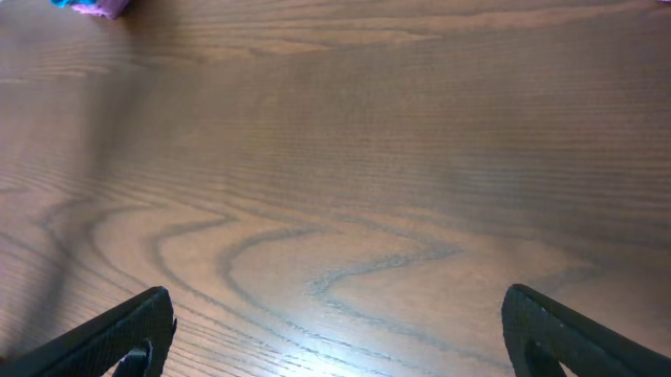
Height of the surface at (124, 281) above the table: 0.0 cm
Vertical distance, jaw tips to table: 15.8 cm
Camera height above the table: 25.2 cm
